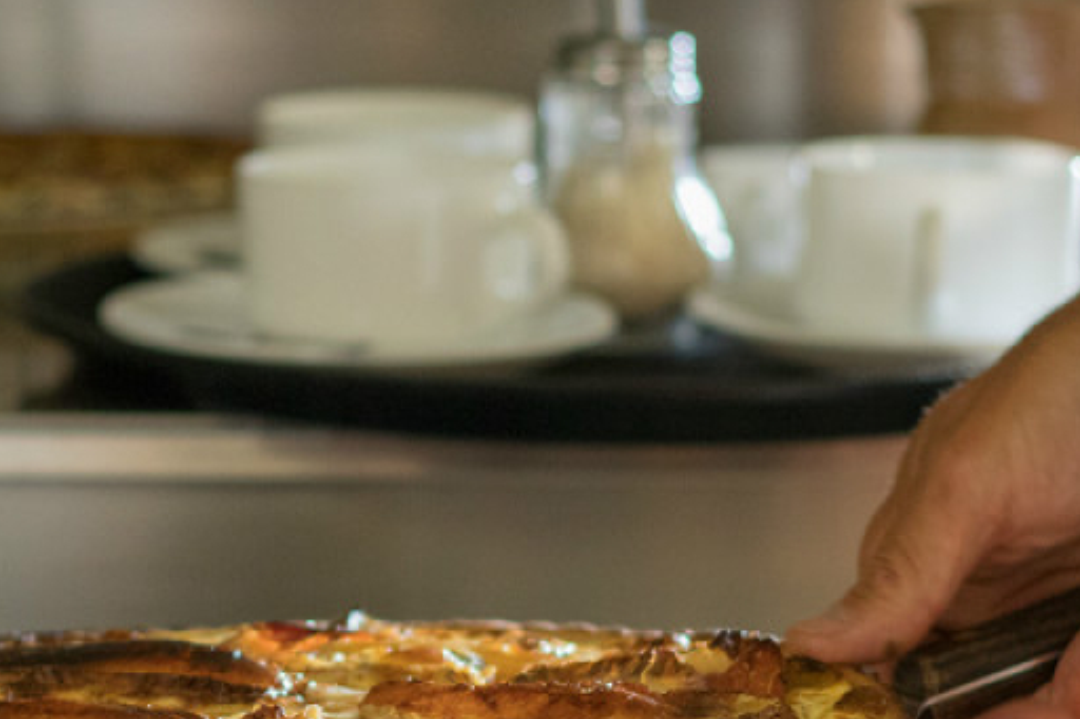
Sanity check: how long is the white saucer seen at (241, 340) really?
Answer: About 0.18 m.
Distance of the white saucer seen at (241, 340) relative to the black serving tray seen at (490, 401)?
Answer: 0.12 m or so.
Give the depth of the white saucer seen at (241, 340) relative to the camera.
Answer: Around 1.30 m.
